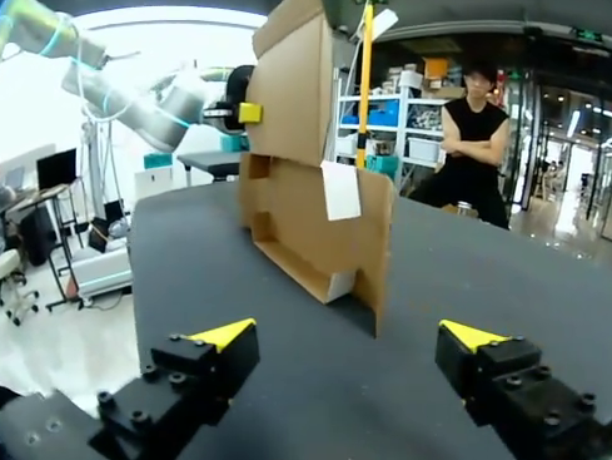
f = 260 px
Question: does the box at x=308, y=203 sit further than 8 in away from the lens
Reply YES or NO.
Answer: YES

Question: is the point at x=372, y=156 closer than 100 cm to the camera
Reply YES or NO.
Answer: NO

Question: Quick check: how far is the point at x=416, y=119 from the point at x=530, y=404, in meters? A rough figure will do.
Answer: about 3.11 m

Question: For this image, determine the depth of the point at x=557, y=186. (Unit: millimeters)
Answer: about 3153 mm

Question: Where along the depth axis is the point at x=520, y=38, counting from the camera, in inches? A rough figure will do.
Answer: about 64 in

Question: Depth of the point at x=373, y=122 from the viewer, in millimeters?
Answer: about 3150 mm

